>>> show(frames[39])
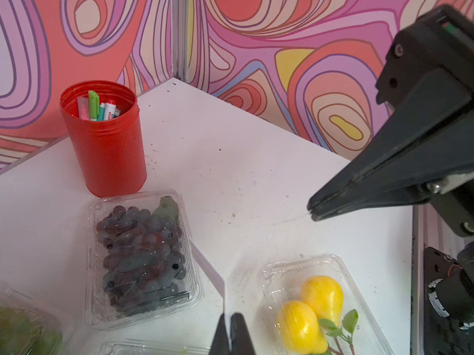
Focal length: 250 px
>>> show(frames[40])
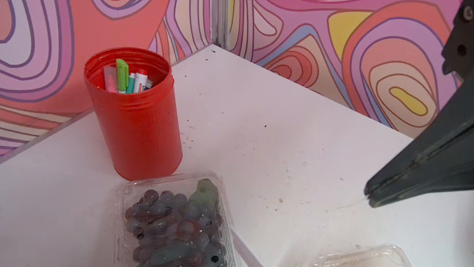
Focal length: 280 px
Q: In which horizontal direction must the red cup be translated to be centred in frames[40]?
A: Right.
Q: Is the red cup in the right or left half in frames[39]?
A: Left.
